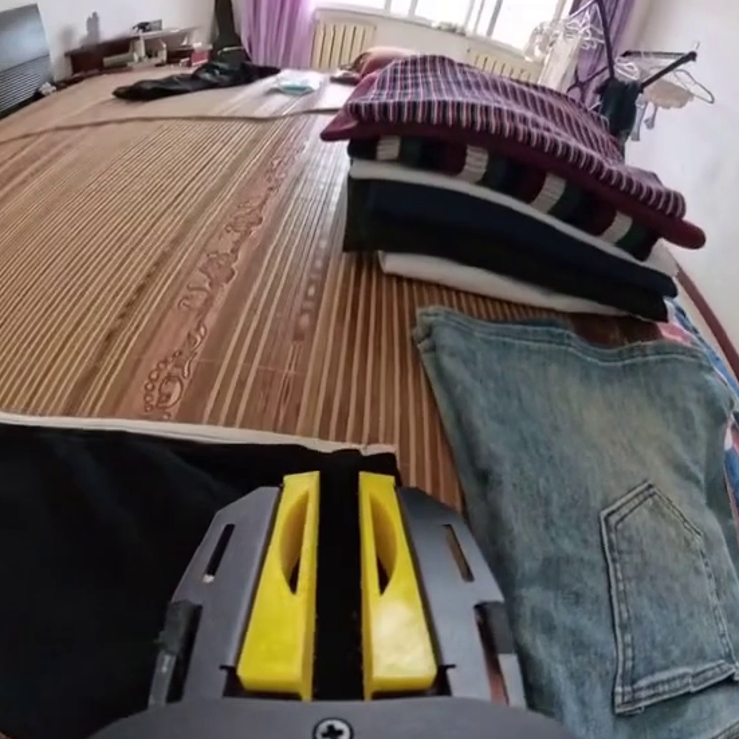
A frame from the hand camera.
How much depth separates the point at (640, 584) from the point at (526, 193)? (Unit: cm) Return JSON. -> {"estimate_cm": 15.5}
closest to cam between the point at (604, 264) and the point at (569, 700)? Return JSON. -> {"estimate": "point at (569, 700)"}
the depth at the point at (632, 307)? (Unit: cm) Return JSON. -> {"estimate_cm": 40.3}
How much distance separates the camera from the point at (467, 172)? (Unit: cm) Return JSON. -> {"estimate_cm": 33.1}
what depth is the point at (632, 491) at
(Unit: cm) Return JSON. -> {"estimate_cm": 23.6}
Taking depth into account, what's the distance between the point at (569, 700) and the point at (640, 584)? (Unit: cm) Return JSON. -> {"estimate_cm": 9.9}
